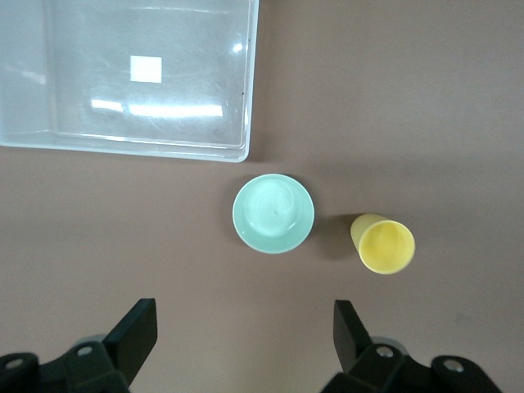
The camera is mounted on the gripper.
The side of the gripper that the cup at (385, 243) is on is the right.
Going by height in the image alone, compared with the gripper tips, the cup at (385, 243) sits higher.
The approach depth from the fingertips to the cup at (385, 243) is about 13 in.
